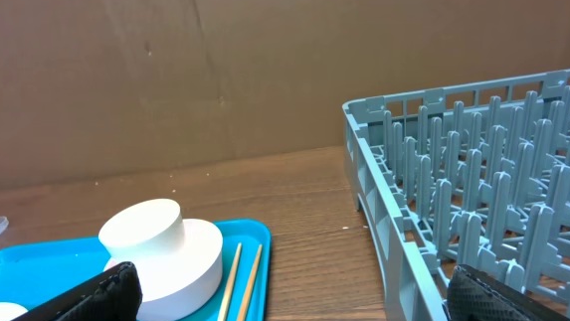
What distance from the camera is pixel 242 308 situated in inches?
12.03

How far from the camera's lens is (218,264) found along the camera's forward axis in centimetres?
31.9

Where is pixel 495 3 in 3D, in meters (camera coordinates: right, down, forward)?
(0.343, -0.255, 0.512)

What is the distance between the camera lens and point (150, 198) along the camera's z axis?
0.562 metres

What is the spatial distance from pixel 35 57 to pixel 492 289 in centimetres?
73.1

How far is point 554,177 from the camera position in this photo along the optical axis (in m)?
0.277

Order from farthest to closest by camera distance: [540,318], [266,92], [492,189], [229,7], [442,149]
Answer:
[266,92] → [229,7] → [442,149] → [492,189] → [540,318]

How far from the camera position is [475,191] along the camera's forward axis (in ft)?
1.057

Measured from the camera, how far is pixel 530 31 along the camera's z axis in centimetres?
52.8

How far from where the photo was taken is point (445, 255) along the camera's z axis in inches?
12.47

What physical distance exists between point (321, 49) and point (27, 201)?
0.635 m

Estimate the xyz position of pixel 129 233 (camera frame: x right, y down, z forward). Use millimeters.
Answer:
(-144, 67, 301)

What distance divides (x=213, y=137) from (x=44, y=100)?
319 mm

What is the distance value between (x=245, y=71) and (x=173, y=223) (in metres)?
0.345

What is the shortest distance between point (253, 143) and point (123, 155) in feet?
0.866

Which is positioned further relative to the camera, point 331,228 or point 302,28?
point 302,28

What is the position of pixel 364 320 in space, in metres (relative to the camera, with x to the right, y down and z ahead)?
(0.070, 0.141, 0.280)

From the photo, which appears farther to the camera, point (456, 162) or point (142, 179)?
point (142, 179)

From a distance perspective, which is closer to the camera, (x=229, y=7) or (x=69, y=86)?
(x=229, y=7)

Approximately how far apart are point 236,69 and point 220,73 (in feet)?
0.098

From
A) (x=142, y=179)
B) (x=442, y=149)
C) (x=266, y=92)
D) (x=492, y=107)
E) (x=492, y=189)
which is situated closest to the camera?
(x=492, y=189)

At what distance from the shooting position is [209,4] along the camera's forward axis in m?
0.527

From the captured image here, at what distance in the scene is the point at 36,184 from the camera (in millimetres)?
692
